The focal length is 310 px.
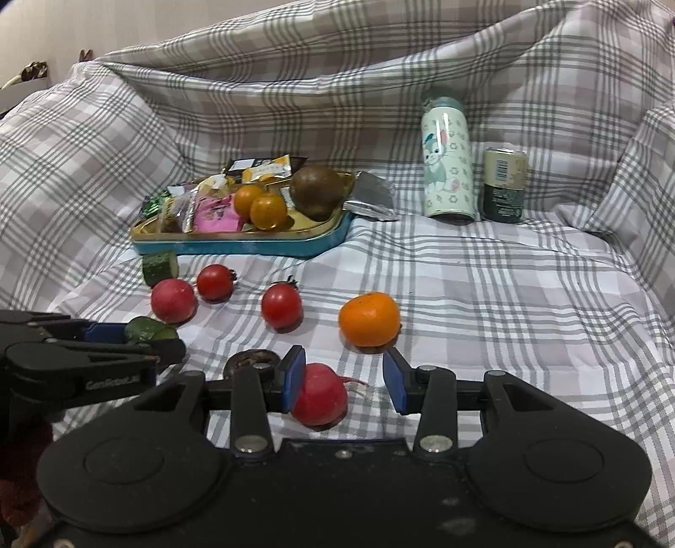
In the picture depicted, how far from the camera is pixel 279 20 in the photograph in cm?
32.4

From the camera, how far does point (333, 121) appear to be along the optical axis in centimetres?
44.4

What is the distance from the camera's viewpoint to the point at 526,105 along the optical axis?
323mm

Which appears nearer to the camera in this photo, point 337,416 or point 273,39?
point 337,416

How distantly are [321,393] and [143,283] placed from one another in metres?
0.270

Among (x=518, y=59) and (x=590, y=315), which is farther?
(x=518, y=59)

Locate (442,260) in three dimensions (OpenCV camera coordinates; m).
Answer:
(0.094, -0.016, 0.302)

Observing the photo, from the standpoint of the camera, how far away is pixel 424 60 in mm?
326

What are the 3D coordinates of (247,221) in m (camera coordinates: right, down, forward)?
(-0.111, -0.061, 0.336)

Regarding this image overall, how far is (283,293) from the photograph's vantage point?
0.234 metres

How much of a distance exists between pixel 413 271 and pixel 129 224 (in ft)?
1.373

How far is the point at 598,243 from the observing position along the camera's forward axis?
29.3 centimetres

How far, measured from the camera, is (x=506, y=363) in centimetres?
19.4

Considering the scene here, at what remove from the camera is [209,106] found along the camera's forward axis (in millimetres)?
427

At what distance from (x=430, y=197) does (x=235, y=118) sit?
0.338 m

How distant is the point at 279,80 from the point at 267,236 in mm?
276

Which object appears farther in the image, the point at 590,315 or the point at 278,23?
the point at 278,23

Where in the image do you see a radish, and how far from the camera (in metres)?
(319, 398), 0.159 metres
